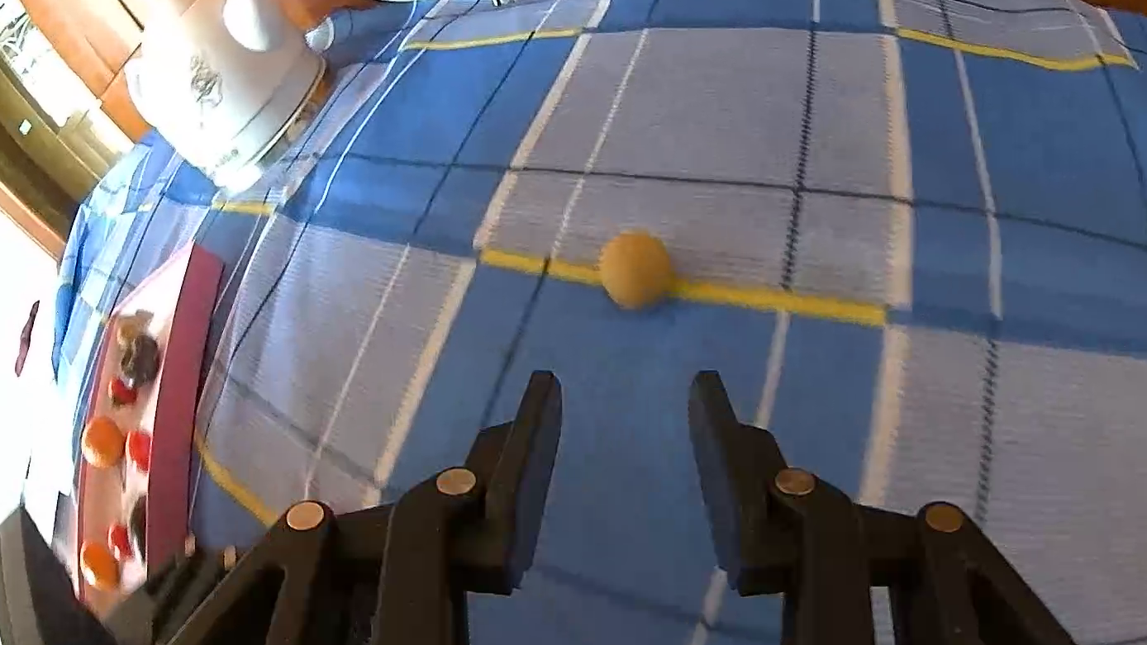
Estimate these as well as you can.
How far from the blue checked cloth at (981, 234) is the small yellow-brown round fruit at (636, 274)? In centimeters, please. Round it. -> It comes to 13 cm.
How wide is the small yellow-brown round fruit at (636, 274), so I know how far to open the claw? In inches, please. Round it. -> It's about 1 in across.
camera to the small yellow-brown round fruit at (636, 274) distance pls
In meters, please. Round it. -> It's roughly 0.18 m from the lens.
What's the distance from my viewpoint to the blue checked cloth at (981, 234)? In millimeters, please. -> Looks like 156 mm.
